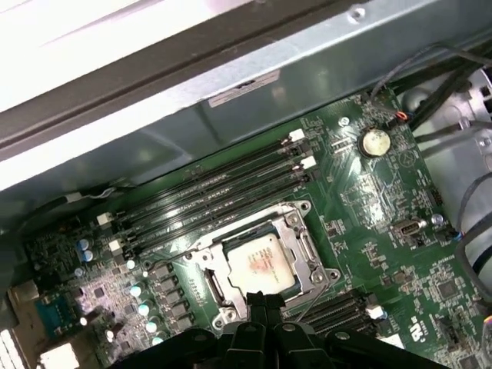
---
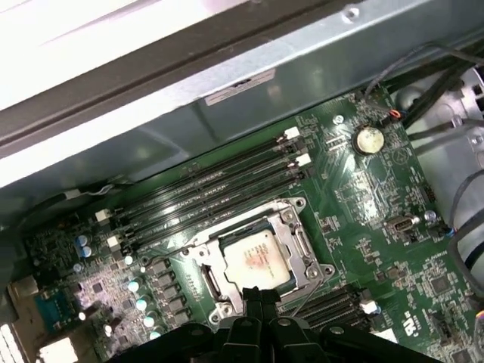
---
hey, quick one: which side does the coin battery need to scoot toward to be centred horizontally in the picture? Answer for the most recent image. left
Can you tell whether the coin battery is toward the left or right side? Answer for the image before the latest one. right
